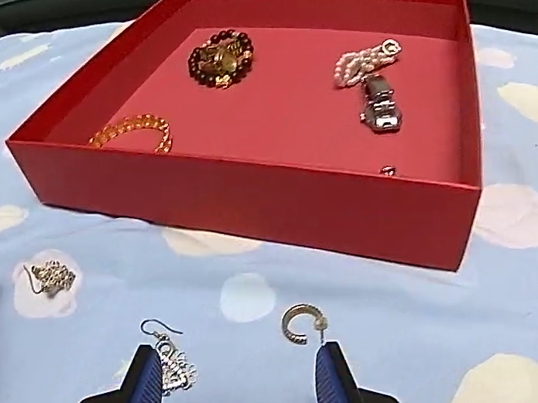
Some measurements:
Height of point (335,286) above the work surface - 0.00 metres
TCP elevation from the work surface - 0.05 metres
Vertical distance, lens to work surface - 0.17 metres
